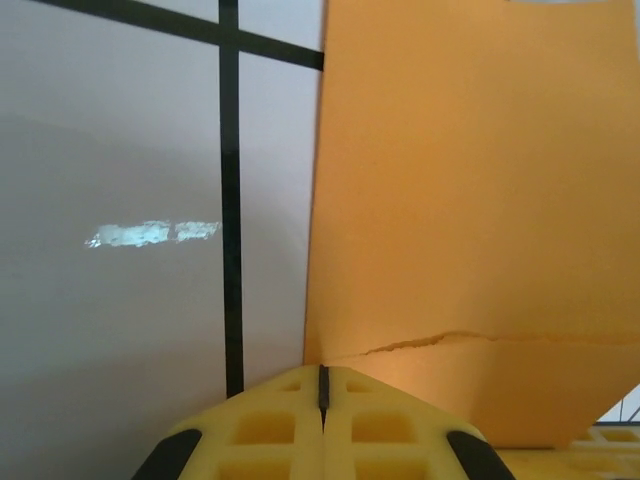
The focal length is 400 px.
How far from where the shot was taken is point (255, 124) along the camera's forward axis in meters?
0.08

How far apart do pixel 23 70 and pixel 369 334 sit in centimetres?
8.9

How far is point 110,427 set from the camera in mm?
68

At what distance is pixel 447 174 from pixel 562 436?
3.49 inches

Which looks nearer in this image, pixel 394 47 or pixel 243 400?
pixel 243 400

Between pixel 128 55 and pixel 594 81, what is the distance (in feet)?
0.48

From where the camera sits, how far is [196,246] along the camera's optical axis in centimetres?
7.4

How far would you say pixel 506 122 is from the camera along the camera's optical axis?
12.5 cm

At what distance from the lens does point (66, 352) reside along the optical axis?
6.3cm

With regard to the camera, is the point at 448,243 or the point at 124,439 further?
the point at 448,243

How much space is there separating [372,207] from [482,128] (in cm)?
5.1

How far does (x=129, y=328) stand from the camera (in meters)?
0.07

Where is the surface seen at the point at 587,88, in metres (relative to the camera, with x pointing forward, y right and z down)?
(0.135, 0.093, -0.053)

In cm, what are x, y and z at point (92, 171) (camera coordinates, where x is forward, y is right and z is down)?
(6.2, -3.6, -1.1)

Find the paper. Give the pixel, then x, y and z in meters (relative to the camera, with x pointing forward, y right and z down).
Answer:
(470, 180), at (0.122, 0.047, -0.019)

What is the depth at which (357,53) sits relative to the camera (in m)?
0.09

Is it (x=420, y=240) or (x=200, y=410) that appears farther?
(x=420, y=240)

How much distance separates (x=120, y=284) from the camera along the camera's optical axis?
0.07 m
